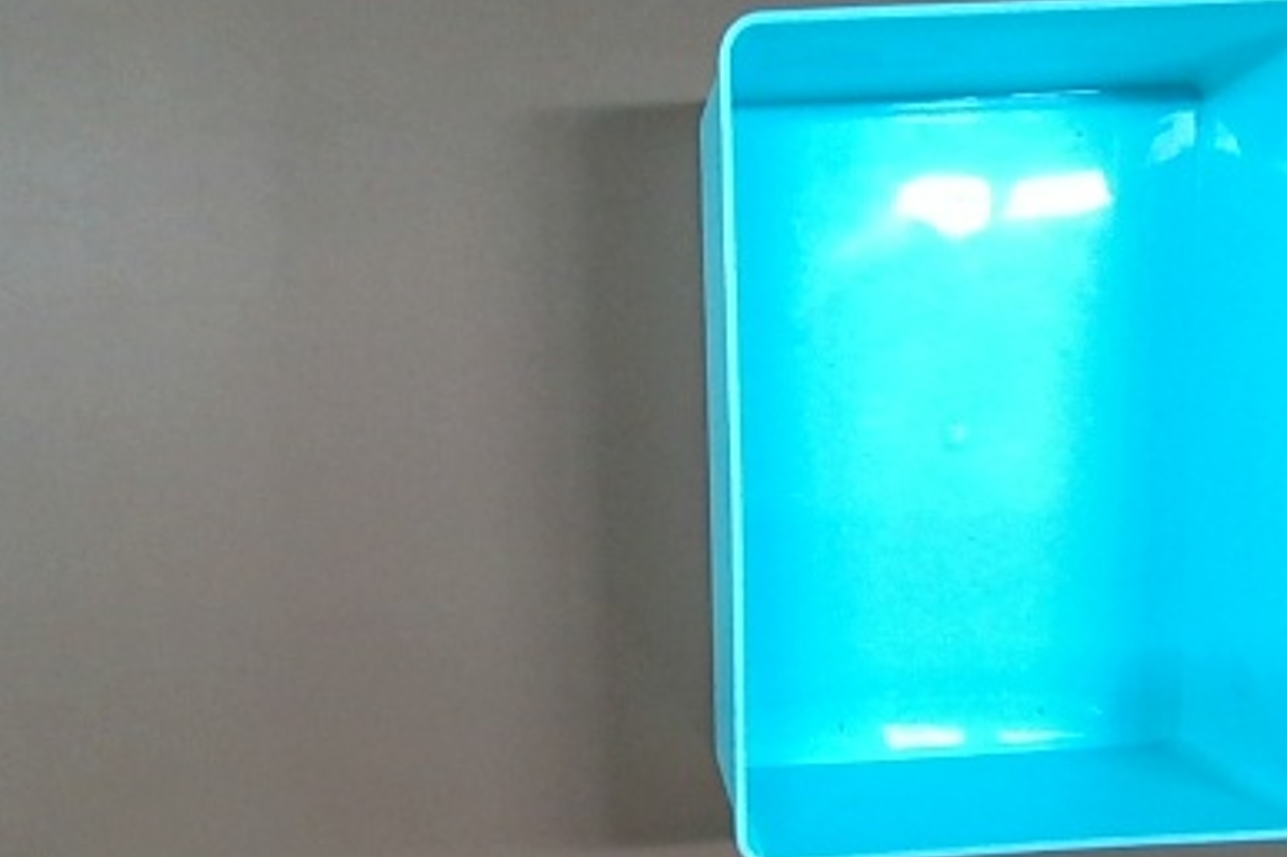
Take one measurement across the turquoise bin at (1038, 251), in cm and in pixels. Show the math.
True span: about 32.8 cm
Edges: (1039, 2), (1062, 849)
Apparent span = sqrt((1062 - 1039)^2 + (849 - 2)^2) = 847 px
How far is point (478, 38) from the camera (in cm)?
55.4
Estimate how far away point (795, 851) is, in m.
0.53
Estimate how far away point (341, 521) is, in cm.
58.9
